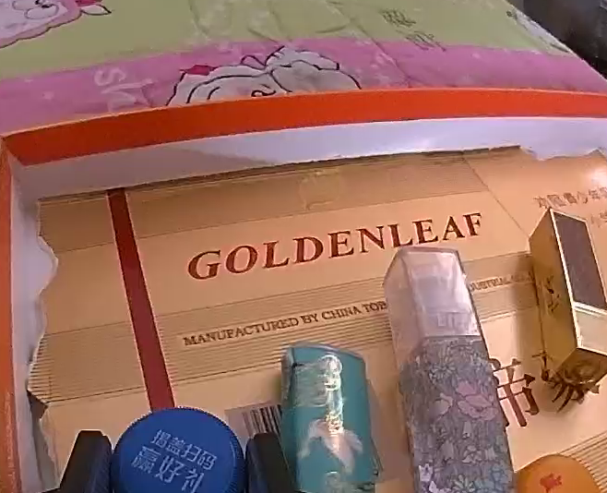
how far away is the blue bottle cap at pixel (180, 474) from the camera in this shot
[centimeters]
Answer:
11.0 centimeters.
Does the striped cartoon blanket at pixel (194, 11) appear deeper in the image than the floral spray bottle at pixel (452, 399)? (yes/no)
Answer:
Yes.
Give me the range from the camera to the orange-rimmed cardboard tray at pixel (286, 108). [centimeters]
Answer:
19.8 centimeters.
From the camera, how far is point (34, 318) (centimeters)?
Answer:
14.9 centimeters.
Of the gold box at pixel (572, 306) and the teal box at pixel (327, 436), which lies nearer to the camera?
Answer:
The teal box.
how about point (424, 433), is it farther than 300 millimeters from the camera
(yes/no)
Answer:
No.
